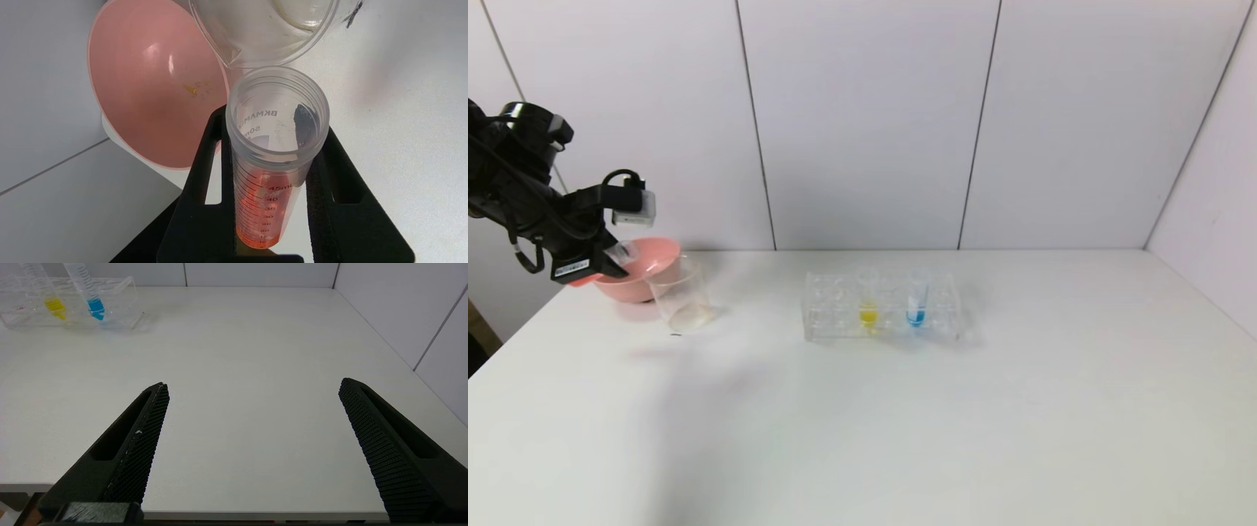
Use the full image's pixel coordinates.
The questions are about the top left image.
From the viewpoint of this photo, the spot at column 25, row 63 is 281 mm away.
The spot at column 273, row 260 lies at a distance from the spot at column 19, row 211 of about 418 mm.
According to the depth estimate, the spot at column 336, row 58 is 235 mm from the camera.
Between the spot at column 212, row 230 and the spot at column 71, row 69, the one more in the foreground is the spot at column 212, row 230.
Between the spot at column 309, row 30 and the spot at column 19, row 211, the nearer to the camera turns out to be the spot at column 309, row 30.
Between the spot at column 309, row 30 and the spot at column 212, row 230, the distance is 204 mm.
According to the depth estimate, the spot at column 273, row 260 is 63 mm from the camera.
